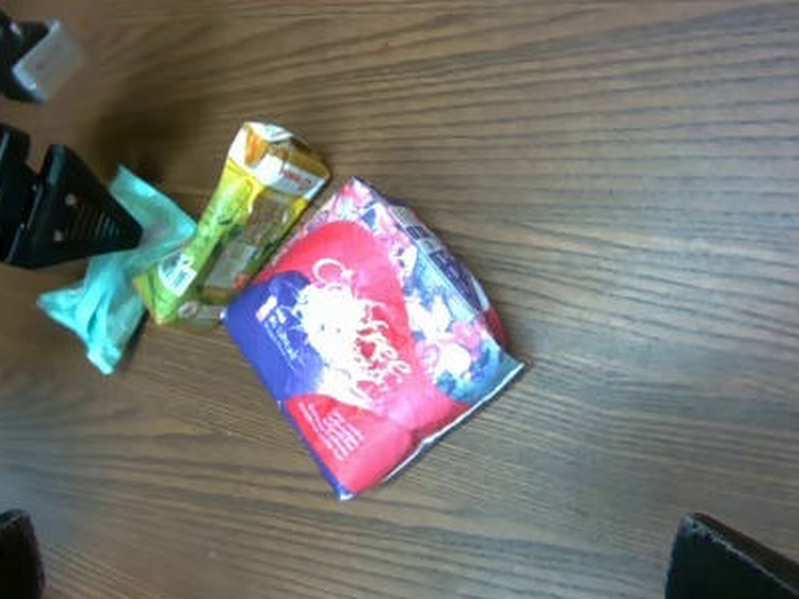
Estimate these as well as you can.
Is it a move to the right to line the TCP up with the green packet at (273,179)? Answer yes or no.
no

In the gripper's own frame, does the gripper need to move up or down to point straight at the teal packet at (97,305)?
down

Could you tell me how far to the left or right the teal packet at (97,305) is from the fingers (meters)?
left 0.178 m

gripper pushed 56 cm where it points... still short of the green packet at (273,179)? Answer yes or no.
no

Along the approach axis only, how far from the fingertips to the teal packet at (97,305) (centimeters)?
approx. 33.8 cm

